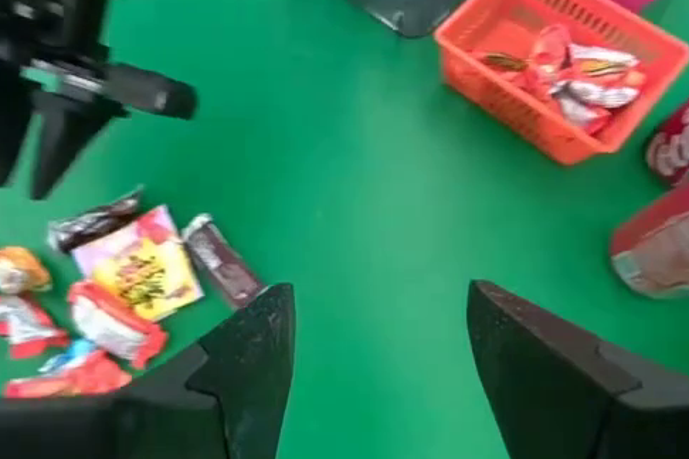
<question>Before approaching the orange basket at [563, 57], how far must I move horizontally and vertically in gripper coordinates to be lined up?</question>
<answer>Right: 0.161 m, up: 0.058 m.</answer>
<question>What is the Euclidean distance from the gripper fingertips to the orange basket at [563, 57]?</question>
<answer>~0.323 m.</answer>
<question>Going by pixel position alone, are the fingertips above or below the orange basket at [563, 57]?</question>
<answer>Below.</answer>
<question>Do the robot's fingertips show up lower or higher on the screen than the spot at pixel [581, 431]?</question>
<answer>Higher.</answer>
